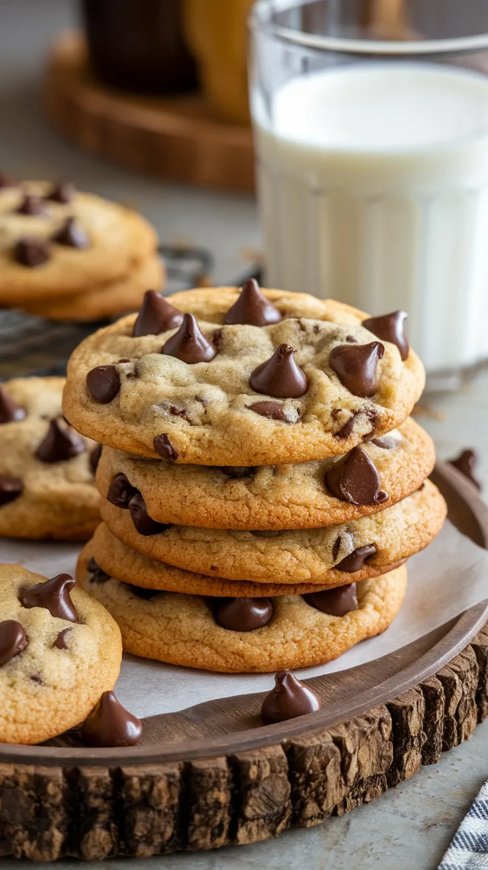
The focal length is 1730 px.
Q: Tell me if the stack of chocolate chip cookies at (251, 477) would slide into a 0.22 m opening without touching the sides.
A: yes
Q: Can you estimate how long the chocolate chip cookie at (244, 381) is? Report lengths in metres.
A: 0.084
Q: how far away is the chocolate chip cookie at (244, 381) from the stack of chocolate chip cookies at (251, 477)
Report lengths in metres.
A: 0.023
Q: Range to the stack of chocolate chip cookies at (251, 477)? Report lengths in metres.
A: 0.406
